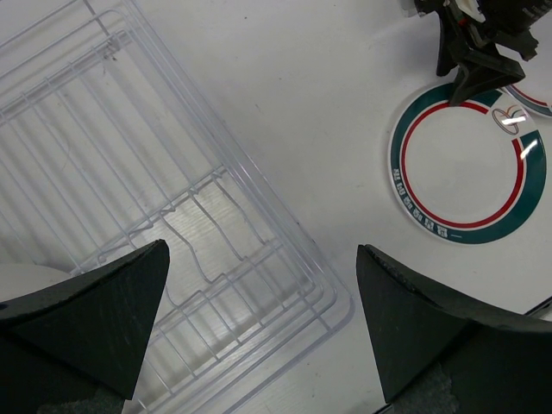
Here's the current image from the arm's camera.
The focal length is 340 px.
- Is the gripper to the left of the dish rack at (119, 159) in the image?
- No
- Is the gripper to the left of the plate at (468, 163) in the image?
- Yes
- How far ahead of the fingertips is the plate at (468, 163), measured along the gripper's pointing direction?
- Around 23.2 centimetres forward.
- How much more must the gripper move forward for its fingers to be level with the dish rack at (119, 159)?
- Close to 20.7 centimetres.
